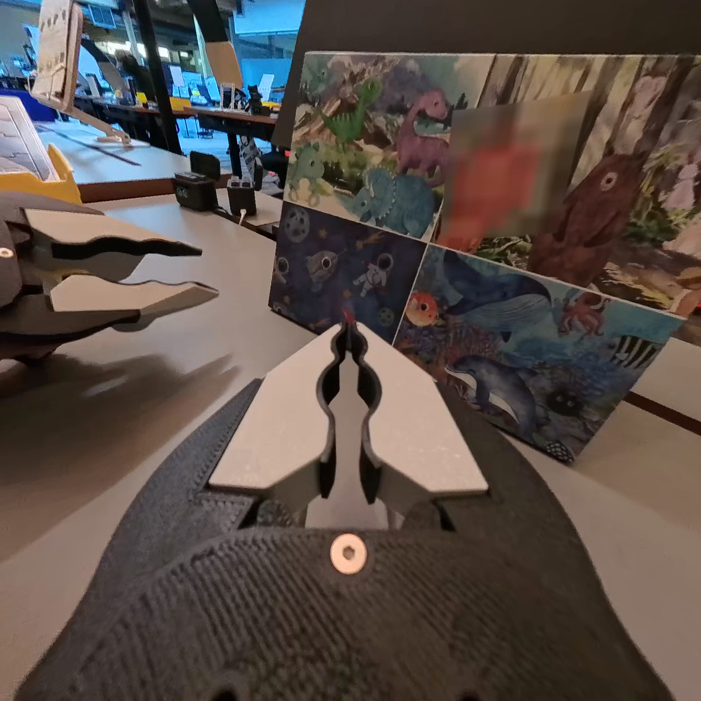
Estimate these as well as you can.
(1) Range to the spot at [86, 108] (cm)? Digits only.
Solution: 383.2
(2) Range to the spot at [681, 115] (cm)? Digits only.
Solution: 14.3
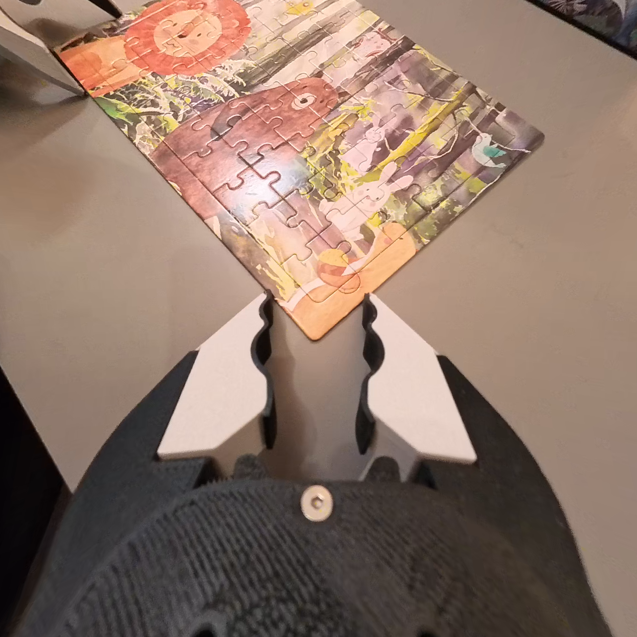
(3) Range to the grey table at pixel [103, 224] (cm)? Digits only.
Solution: 16.7
(4) Range to the puzzle at pixel [310, 138] (cm)? Digits only.
Solution: 18.5
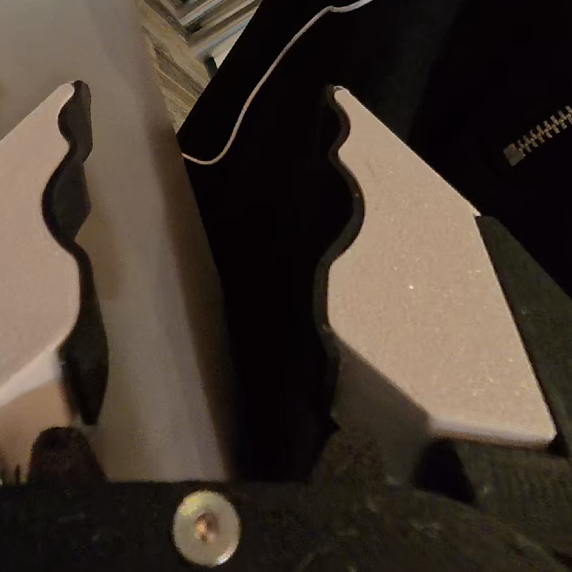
(5) Range to the spot at [432, 36] (cm)? Digits only.
Solution: 24.3
(6) Range to the spot at [81, 473] (cm)? Digits only.
Solution: 6.2
